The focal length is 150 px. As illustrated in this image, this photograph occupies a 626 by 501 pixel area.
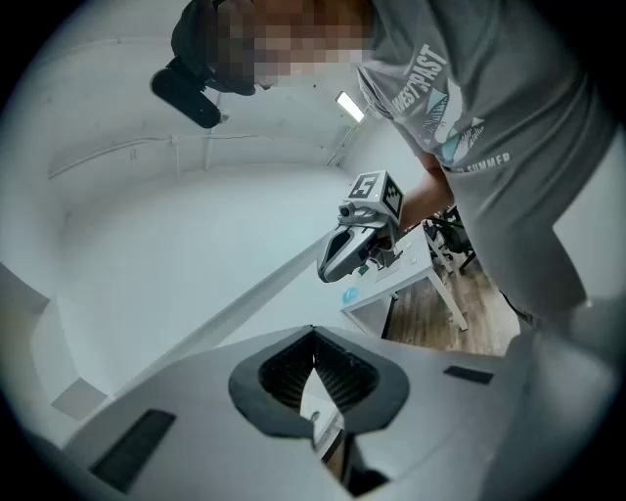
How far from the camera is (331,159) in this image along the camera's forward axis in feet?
10.431

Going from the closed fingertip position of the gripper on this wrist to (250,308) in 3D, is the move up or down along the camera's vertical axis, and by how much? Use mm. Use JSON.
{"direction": "down", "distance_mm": 391}

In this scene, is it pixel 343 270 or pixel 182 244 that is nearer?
pixel 343 270

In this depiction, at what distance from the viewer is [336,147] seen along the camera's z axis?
2981 millimetres

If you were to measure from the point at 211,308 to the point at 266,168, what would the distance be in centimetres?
198.4

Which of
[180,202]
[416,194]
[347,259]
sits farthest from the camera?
[180,202]

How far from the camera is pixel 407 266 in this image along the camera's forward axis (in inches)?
40.13

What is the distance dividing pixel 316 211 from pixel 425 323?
180.7 centimetres

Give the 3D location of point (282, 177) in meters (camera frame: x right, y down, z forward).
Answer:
(-0.458, -1.085, 2.013)

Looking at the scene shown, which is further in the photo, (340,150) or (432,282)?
(340,150)

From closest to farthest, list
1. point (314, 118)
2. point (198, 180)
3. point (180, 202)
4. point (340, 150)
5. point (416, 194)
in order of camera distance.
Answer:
point (416, 194), point (180, 202), point (198, 180), point (314, 118), point (340, 150)

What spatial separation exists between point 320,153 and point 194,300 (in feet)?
10.678

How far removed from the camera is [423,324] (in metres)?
1.204

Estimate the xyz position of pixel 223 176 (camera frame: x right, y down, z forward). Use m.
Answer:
(-1.049, -0.874, 1.462)

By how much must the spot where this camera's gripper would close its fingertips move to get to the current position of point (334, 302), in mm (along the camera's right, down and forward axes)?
(201, 470, 1331)

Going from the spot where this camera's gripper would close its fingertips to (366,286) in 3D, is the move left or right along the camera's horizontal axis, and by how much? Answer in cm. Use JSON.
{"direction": "right", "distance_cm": 51.3}

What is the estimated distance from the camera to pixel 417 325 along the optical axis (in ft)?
4.120

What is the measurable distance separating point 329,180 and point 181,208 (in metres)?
2.535

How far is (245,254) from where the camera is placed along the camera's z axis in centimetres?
110.1

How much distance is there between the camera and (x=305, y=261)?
5.139 ft

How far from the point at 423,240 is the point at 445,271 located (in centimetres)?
81.9

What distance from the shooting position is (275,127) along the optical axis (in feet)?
5.944

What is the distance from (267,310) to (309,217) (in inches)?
45.24

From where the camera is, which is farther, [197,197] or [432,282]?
[197,197]

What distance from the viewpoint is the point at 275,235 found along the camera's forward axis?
1360mm

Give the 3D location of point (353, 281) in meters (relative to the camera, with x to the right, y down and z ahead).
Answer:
(0.490, 0.367, 1.745)

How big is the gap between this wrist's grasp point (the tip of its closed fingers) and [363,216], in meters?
0.175
